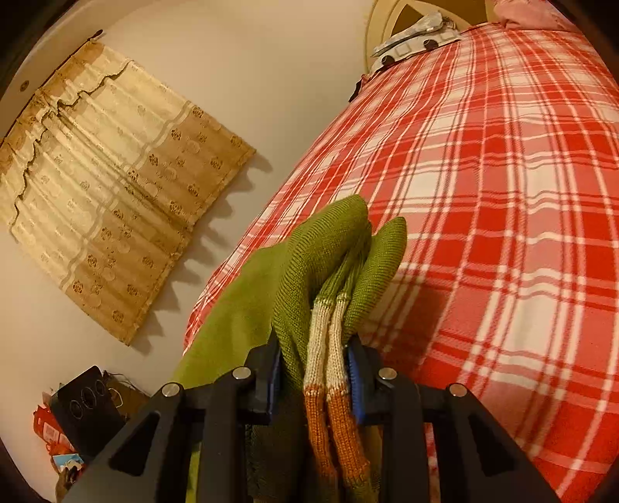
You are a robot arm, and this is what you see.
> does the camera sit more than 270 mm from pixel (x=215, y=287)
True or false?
True
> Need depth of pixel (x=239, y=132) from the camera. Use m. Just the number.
1.388
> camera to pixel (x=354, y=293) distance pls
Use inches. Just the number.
4.2
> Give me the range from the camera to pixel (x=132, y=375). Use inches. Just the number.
46.5
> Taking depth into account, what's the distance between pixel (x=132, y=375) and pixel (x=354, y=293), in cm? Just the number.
181.9
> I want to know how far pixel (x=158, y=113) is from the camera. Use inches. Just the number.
40.4
